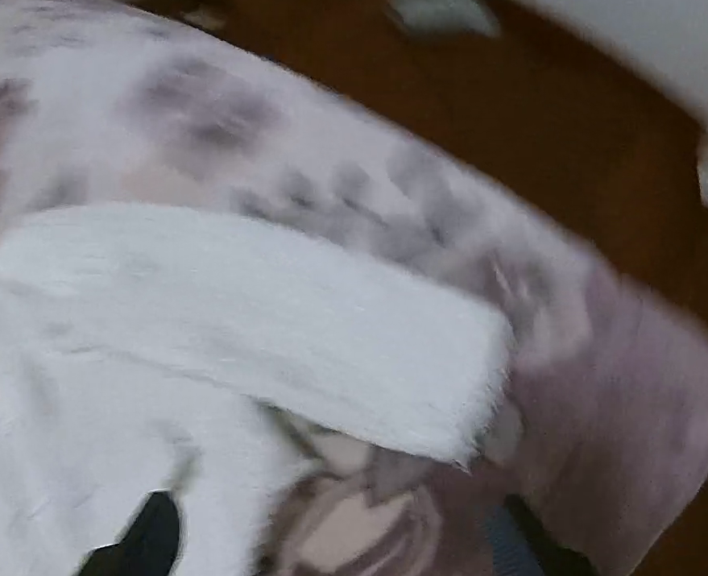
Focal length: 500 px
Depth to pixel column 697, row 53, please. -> It's roughly 0.746 metres from the lens.
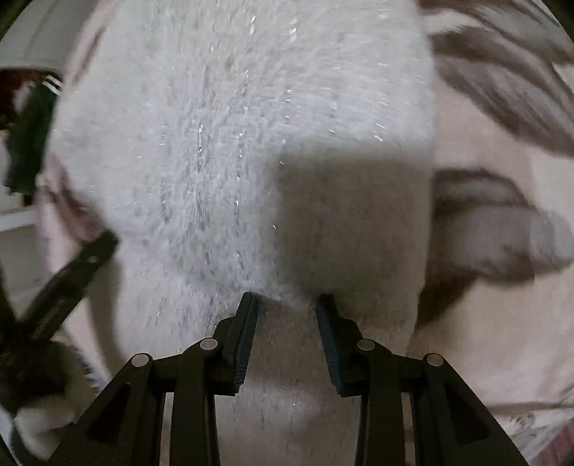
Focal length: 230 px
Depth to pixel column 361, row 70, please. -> It's roughly 0.086 metres from the lens.
